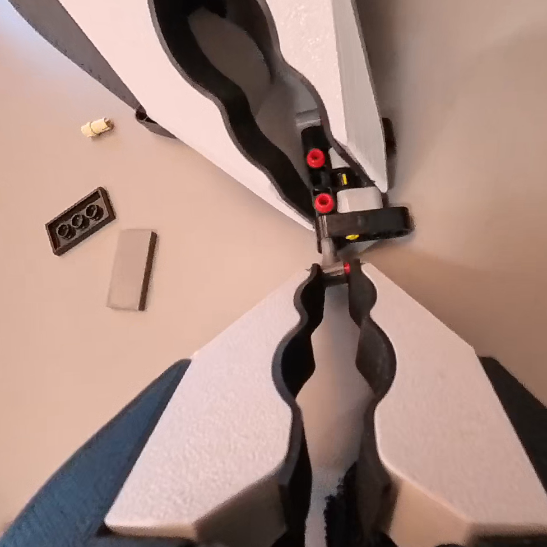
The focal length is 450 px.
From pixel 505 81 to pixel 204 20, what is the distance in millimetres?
100

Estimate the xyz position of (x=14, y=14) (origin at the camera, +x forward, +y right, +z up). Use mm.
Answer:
(263, -126, 128)

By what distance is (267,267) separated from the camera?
0.167 metres

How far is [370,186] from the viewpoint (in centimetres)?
14.7

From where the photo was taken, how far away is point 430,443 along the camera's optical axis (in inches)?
2.74

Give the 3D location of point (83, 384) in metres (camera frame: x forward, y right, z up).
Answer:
(0.191, -0.073, -0.046)

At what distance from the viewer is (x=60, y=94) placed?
23.5cm

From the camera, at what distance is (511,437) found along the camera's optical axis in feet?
0.225

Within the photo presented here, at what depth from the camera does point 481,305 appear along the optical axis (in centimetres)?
13.2

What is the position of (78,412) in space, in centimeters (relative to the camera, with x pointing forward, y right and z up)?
(18.9, -7.5, -5.6)

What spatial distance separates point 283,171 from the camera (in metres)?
0.151

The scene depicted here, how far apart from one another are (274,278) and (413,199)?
0.056 metres

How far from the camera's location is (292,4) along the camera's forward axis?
121mm

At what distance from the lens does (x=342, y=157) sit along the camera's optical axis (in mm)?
139
